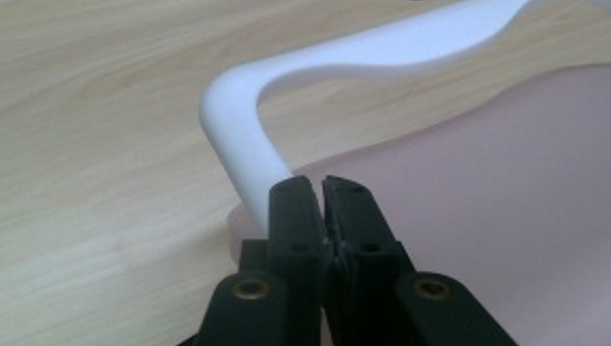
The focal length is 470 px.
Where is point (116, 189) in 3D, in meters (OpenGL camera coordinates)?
(-0.141, -0.012, -0.334)

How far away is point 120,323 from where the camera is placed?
0.310 meters

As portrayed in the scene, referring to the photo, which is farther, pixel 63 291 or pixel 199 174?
pixel 199 174

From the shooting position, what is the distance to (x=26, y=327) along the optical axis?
0.964 ft

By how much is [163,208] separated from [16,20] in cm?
18.8

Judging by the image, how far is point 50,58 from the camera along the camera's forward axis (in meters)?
0.346

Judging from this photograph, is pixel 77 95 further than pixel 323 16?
No

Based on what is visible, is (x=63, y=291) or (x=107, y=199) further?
(x=107, y=199)

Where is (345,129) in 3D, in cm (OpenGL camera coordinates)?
(3.2, 3.7, -39.8)

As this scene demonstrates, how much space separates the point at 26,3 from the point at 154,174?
0.564 feet

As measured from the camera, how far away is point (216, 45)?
0.387 meters

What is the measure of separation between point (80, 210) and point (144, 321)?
0.092 meters

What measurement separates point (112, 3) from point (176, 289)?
0.778 feet

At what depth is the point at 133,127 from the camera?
34.9 centimetres

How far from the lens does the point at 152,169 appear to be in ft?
1.132

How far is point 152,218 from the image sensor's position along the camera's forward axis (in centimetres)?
33.5

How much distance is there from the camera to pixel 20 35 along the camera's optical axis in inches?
13.56
